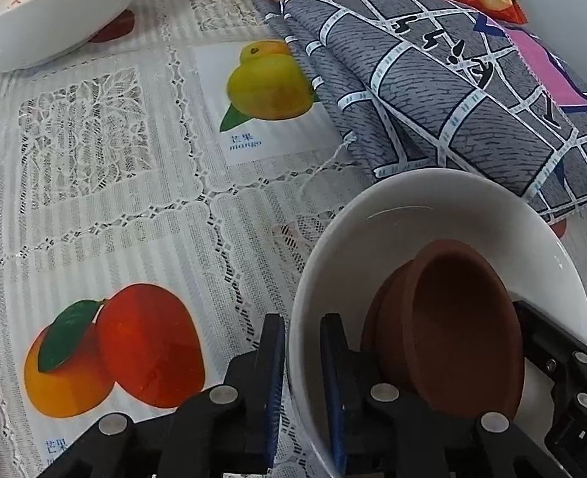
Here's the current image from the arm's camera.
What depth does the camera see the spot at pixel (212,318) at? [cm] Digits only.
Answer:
14.2
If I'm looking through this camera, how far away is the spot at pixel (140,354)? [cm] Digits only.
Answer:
13.0
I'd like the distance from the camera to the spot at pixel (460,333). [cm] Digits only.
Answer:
12.2
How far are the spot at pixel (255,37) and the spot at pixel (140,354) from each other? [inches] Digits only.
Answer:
8.2
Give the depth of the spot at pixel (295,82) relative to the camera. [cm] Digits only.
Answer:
20.1
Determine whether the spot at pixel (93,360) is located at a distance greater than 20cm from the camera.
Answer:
no
